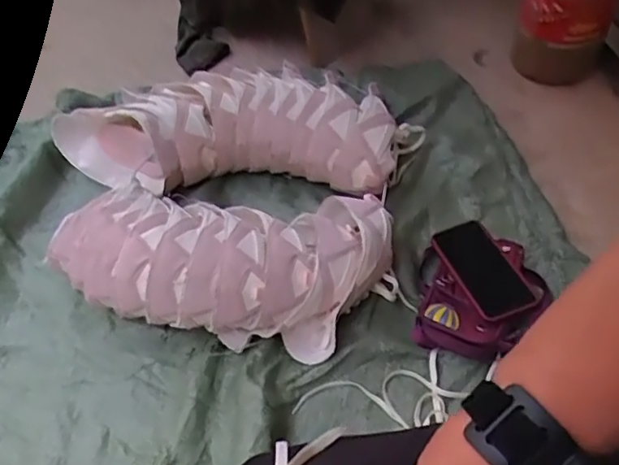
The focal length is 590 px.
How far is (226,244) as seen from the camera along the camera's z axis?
72.2cm

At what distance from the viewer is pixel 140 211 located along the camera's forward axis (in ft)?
2.522

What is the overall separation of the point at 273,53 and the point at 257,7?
9.2 centimetres

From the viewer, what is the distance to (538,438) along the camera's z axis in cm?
26.7

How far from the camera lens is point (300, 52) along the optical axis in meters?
1.162

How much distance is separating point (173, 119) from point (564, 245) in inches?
24.01

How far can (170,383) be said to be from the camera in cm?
77.5

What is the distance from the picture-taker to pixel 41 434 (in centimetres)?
74.6

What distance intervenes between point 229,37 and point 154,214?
1.943ft

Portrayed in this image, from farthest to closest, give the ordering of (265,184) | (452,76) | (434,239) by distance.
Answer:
(452,76) > (265,184) > (434,239)

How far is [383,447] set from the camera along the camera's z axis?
1.399ft

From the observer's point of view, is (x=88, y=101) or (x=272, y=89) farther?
(x=88, y=101)

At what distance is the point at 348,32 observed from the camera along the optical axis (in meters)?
1.093

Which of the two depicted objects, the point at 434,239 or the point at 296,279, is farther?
the point at 434,239

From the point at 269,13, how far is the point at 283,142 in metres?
0.359

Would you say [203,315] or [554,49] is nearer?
[203,315]

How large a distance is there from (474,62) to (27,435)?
40.64 inches

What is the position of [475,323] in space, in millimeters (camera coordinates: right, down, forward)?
(215, 117, 768)

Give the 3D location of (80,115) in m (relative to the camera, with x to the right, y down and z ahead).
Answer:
(-0.360, -0.184, 0.928)

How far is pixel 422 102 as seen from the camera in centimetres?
106.7

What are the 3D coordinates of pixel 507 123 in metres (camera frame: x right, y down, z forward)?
(0.351, -0.194, 1.051)

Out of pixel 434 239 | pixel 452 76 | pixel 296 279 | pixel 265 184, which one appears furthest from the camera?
pixel 452 76

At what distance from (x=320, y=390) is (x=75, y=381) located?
330 mm
